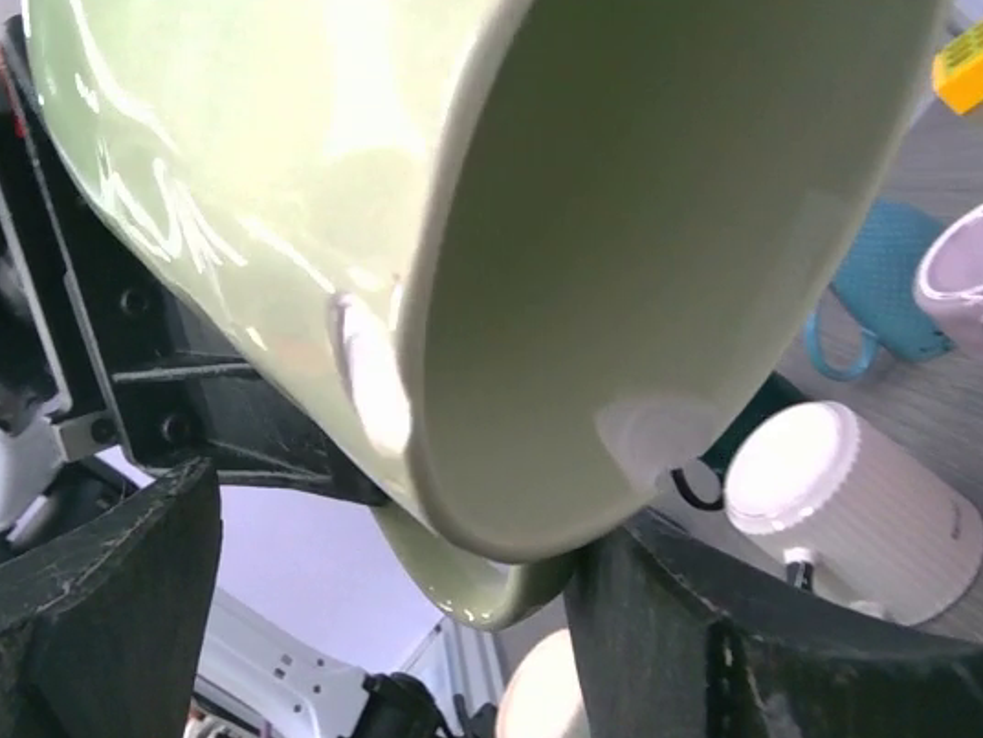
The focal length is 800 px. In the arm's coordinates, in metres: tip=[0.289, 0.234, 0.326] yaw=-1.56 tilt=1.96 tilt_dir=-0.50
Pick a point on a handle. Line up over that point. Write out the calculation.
Handle: pixel (488, 597)
Spot straight below the gripper: (385, 478)
Error right in the image ≈ 0.003 m
Error up in the image ≈ -0.026 m
Image right, in the arm's axes = (cos(yaw), sin(yaw)) = (cos(-1.56), sin(-1.56)) = (0.011, -1.000)
Image up, in the arm's axes = (-sin(yaw), cos(yaw)) = (1.000, 0.011)
Move = error right · image right + error up · image up = 0.003 · (0.011, -1.000) + (-0.026) · (1.000, 0.011) = (-0.026, -0.003) m
Goal = tip + move = (0.289, 0.234) + (-0.026, -0.003) = (0.263, 0.231) m
Length of the move = √((-0.026)² + (-0.003)²) = 0.026 m
Lined up already (within 0.02 m)? 0.026 ≥ 0.02, so no
